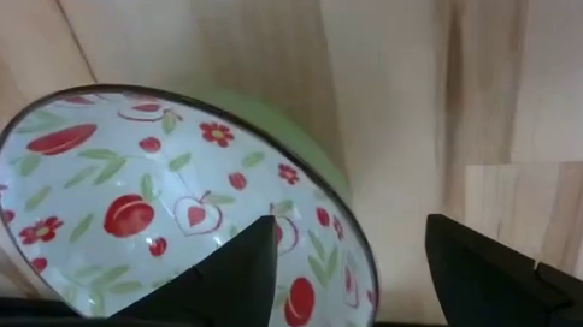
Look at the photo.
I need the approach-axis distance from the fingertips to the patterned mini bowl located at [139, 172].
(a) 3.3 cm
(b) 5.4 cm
(b)
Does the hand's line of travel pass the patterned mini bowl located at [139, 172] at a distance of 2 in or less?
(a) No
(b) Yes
(a)
